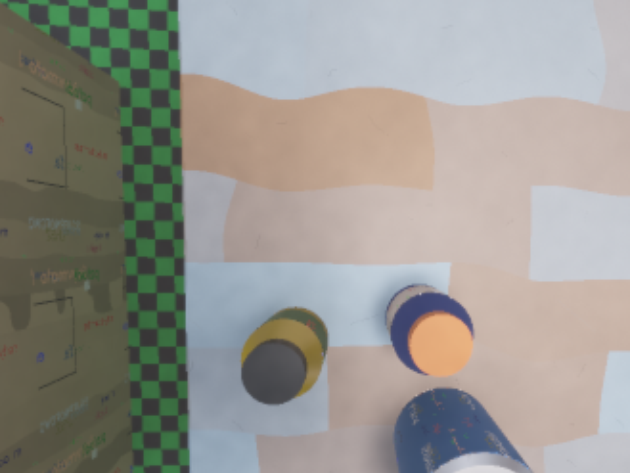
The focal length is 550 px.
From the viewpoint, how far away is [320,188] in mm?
357

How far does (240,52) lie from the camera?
1.187 feet

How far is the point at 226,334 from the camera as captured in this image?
361 millimetres

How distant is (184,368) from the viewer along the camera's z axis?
1.140 m

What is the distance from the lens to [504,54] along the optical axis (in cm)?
34.8

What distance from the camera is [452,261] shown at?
34.9cm

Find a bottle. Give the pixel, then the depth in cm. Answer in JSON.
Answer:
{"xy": [429, 334], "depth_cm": 25.2}

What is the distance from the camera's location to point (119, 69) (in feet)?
3.790

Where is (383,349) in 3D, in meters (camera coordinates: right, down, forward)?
(0.046, 0.074, 0.352)

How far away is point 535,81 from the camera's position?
0.346 meters
